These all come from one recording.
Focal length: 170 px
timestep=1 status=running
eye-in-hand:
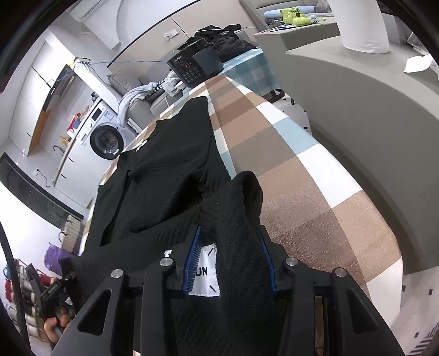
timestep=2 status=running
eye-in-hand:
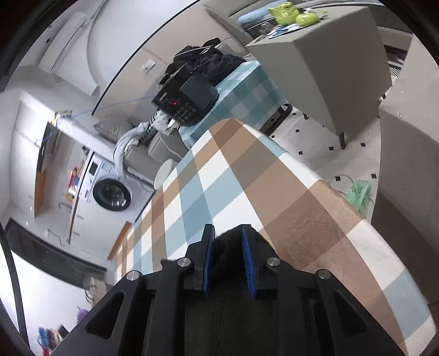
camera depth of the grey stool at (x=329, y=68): 34.7 cm
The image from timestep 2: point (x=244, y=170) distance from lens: 27.1 cm
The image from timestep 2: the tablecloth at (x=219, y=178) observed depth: 30.9 cm
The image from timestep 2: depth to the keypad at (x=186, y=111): 78.5 cm
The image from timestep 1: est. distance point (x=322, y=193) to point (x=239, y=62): 111.4 cm
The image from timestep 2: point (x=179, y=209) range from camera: 36.2 cm
